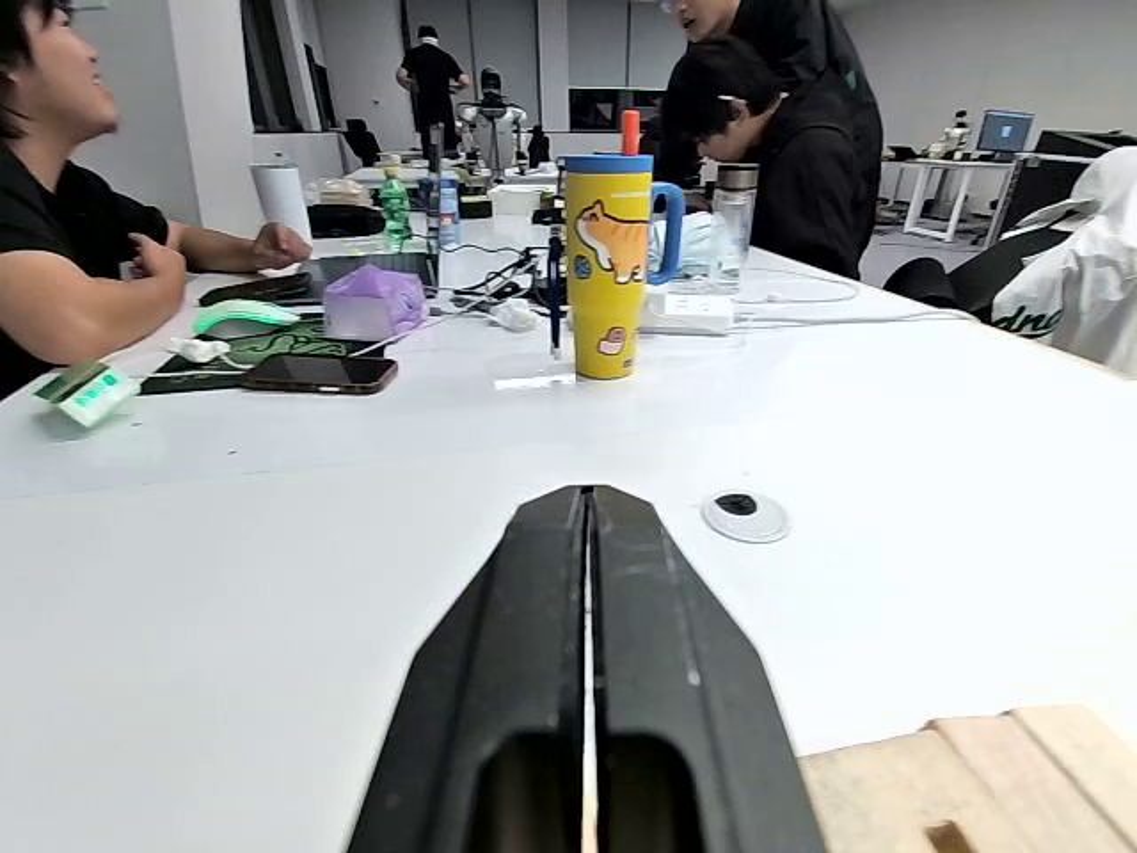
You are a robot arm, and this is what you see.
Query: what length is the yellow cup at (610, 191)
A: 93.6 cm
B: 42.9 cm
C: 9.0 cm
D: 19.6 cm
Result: D
